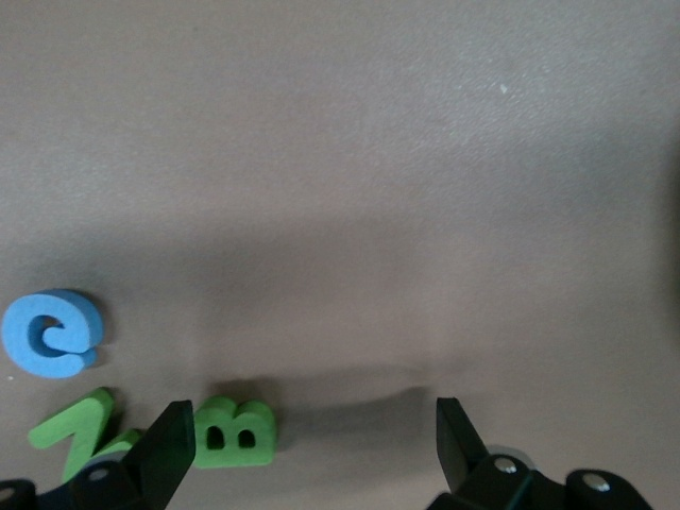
How far into the scene is the spot at pixel (461, 143), counting from the camera?
Answer:
approx. 0.142 m
Find the distance between the spot at pixel (156, 379) and the camera.
Answer:
approx. 0.156 m
i need the depth for the spot at pixel (91, 27)
Answer:
approx. 0.135 m
